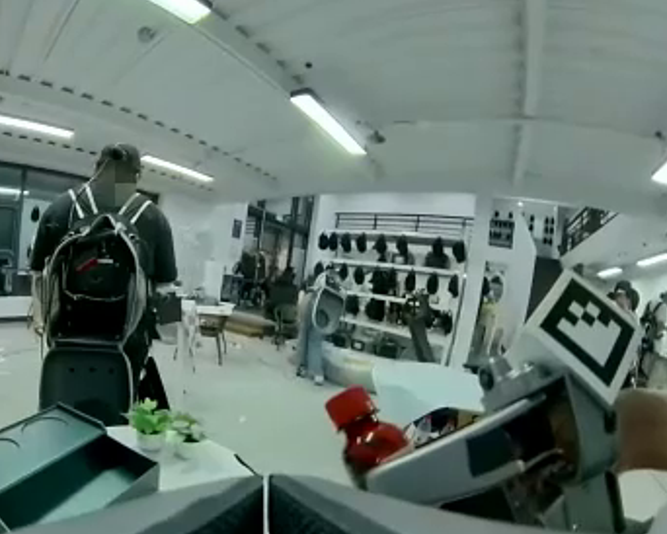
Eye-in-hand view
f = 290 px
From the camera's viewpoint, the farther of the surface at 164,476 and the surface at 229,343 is the surface at 229,343.
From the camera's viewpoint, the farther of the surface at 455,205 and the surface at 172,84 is the surface at 455,205.
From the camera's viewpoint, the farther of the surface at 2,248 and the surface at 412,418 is the surface at 2,248.
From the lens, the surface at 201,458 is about 0.44 m away.
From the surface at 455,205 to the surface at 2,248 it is 8.58 m.
